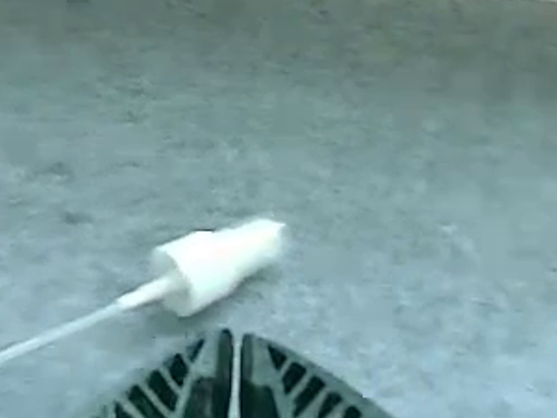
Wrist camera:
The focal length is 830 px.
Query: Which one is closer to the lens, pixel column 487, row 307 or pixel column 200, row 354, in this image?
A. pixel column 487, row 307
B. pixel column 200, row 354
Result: B
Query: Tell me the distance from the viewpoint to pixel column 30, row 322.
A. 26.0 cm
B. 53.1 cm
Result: A
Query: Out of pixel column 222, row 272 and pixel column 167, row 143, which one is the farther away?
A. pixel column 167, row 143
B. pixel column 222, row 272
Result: A
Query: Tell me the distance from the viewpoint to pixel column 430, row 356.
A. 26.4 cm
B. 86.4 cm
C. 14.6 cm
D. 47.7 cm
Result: A
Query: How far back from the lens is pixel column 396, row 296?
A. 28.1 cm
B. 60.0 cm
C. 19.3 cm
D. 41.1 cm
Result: A
